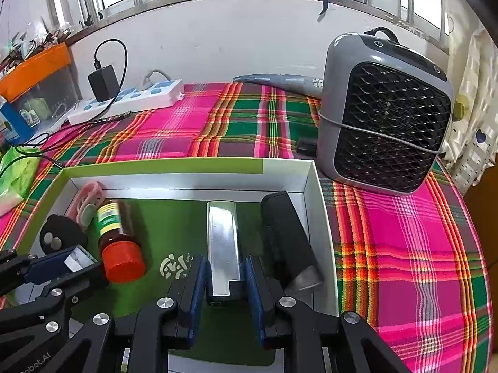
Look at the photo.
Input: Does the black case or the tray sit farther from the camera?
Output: The tray
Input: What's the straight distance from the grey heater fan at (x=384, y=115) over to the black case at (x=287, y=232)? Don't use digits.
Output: Four inches
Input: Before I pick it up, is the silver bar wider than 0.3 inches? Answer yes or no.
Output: Yes
